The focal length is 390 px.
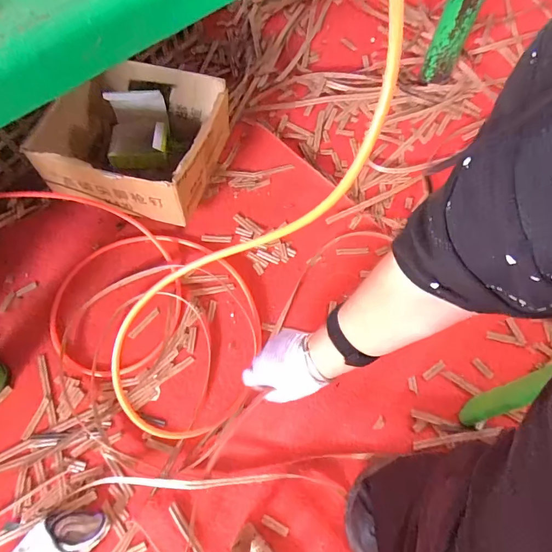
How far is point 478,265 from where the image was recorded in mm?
250

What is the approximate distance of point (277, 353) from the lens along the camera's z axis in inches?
20.11

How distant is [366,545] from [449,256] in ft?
1.366

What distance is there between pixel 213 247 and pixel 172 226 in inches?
3.27

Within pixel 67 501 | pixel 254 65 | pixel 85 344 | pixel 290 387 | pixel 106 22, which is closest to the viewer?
pixel 106 22

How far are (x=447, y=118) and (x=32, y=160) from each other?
0.758 meters

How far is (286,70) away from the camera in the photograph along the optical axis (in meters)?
0.819

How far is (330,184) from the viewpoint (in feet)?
2.319

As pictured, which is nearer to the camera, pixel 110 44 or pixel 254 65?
pixel 110 44

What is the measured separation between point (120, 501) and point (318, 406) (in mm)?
323

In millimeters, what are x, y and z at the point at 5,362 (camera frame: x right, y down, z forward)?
(-444, 142, 643)

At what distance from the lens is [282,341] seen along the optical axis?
0.516m

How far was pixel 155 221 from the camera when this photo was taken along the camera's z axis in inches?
27.59

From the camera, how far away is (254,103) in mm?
801

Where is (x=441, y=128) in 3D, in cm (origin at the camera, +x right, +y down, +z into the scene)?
(32.8, -29.3, 77.7)

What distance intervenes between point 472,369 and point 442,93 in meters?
0.538

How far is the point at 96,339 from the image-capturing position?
0.653 meters

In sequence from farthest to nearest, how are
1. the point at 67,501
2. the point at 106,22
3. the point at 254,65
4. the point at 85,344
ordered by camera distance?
the point at 254,65 > the point at 85,344 > the point at 67,501 > the point at 106,22

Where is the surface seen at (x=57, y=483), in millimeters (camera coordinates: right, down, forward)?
(-322, 307, 578)

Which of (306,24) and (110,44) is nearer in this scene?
(110,44)

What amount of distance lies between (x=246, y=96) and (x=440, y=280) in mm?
659

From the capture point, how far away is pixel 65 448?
1.960ft

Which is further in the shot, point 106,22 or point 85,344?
point 85,344
